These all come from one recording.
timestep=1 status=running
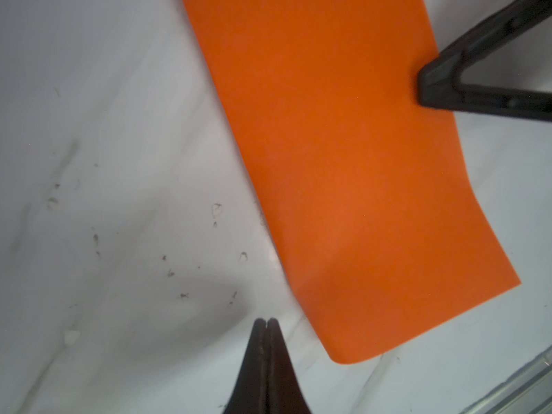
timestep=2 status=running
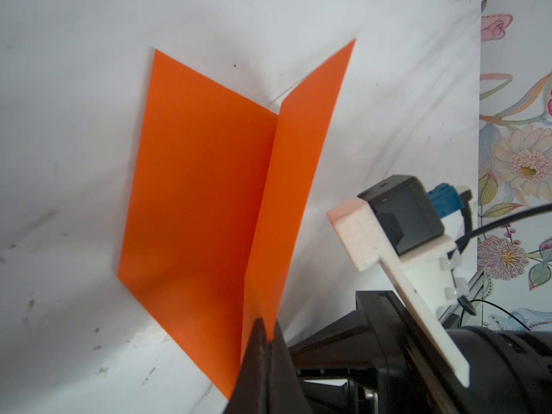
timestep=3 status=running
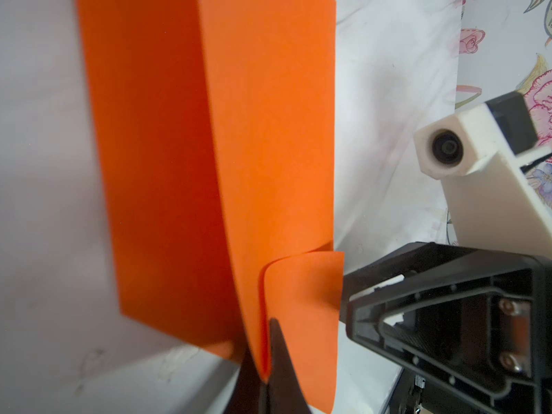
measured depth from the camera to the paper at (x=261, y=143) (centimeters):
7.9
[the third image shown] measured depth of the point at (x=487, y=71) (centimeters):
49.0
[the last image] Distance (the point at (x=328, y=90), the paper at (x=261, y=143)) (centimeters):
5.4
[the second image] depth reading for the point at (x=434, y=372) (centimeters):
11.6
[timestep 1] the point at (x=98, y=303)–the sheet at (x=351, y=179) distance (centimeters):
11.9
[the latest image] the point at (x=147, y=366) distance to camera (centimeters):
6.6
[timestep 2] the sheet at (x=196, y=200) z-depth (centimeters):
12.2
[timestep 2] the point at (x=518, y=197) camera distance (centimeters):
49.8
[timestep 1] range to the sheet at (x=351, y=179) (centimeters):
10.9
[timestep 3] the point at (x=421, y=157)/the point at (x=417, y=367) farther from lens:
point at (x=421, y=157)
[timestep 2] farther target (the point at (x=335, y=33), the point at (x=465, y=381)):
point at (x=335, y=33)
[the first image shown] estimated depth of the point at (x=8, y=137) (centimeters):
7.4
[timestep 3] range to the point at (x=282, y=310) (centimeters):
9.5
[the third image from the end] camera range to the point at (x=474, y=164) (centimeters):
12.9
